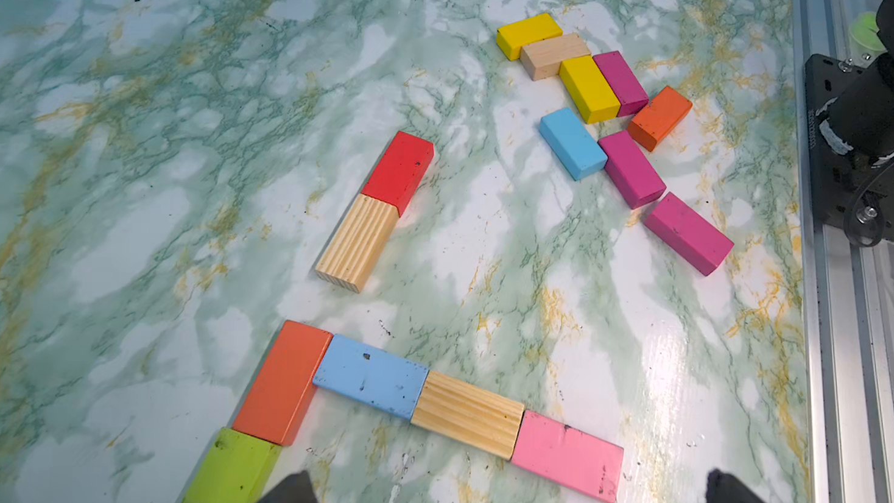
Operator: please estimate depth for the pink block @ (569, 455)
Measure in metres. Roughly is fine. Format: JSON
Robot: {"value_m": 0.23}
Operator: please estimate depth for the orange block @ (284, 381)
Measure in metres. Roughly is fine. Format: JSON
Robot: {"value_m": 0.23}
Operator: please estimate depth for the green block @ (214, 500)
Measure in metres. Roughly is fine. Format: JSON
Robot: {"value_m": 0.20}
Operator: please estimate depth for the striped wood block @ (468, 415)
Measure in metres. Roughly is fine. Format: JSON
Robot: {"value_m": 0.23}
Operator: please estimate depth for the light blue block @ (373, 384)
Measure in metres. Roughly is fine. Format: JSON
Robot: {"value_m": 0.23}
